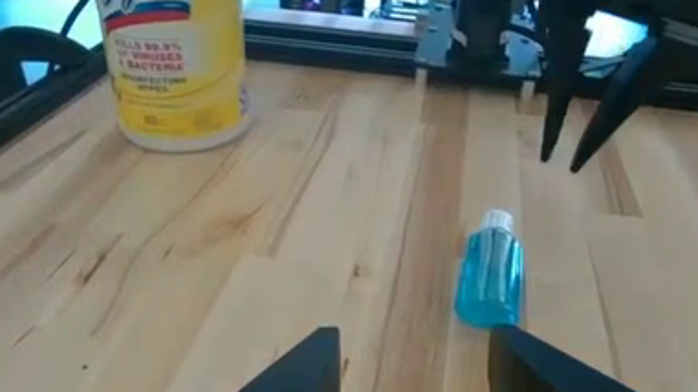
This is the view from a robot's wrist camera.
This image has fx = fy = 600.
- L/R of the small white-capped blue bottle w.r.t. gripper: Right
- fingertip advance needed to reach the small white-capped blue bottle: 22.1 centimetres
